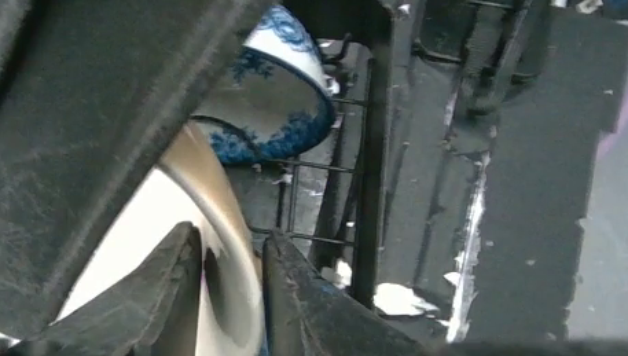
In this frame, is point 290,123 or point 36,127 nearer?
point 36,127

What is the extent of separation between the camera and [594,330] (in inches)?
12.34

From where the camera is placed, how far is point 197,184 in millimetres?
110

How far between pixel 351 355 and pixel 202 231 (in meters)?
0.071

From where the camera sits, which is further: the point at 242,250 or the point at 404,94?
the point at 404,94

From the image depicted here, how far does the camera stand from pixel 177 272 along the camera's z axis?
0.346ft

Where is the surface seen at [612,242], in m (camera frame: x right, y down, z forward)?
(0.151, 0.033, 0.323)

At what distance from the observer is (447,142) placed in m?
0.327

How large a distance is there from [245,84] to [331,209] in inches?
3.15

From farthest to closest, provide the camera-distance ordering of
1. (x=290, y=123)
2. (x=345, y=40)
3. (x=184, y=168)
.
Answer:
(x=345, y=40) > (x=290, y=123) > (x=184, y=168)

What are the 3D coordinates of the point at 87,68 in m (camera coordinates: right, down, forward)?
(-0.028, -0.013, 0.070)

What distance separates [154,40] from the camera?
0.223ft

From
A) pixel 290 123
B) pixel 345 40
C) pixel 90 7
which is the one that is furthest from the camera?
pixel 345 40

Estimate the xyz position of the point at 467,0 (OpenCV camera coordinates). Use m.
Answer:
(0.084, -0.098, 0.339)

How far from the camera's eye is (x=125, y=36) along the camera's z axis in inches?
2.67

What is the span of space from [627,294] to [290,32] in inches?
8.72

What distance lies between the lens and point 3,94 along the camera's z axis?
71mm

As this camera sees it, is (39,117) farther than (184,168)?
No

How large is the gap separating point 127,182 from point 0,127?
0.71 inches

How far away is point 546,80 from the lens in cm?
33.8

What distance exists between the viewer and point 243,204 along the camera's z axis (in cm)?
30.9

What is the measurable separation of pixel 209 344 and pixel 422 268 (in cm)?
18.8
